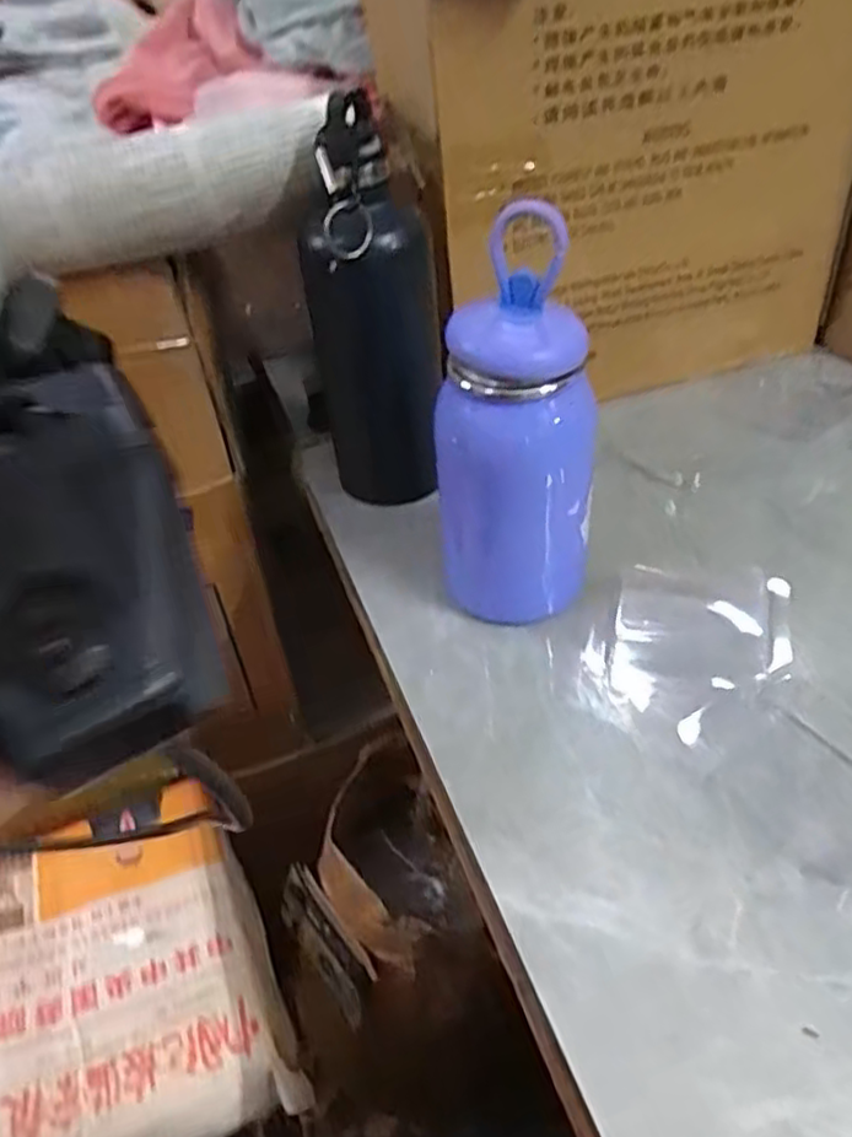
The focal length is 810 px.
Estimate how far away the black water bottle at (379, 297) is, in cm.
45.9
